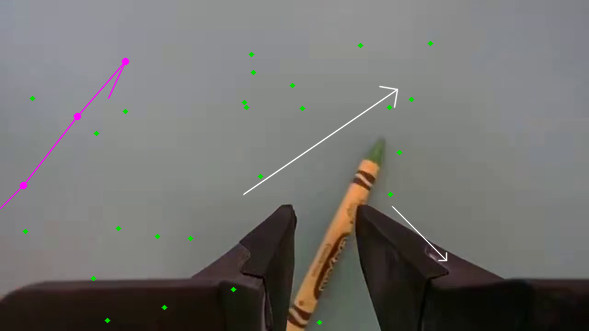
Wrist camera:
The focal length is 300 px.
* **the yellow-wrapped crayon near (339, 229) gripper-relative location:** 8 mm right, 14 mm down and 17 mm forward
